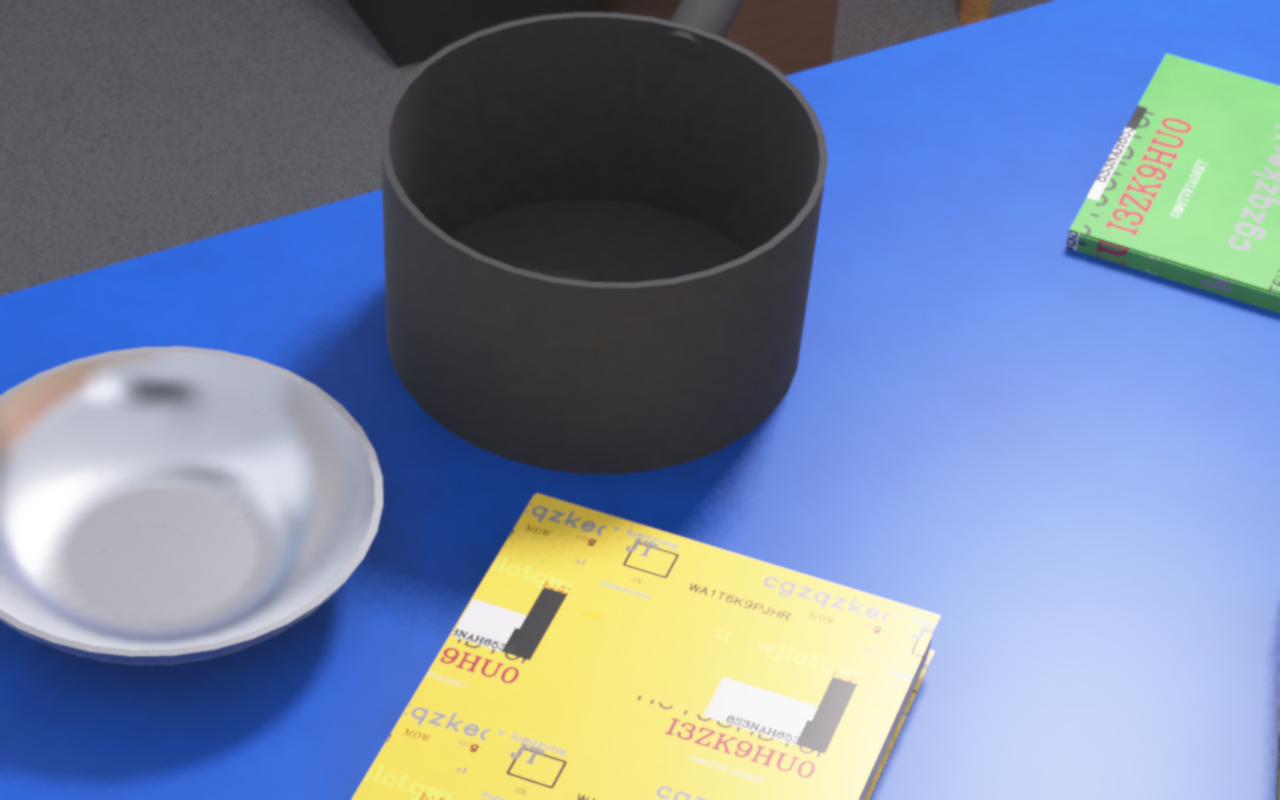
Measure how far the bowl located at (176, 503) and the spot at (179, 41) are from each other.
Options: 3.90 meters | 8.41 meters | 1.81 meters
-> 1.81 meters
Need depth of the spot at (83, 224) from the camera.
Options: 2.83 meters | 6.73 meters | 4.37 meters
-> 2.83 meters
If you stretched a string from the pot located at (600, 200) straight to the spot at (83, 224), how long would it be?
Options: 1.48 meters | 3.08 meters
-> 1.48 meters
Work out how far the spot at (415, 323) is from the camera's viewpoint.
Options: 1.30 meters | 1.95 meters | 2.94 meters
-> 1.30 meters
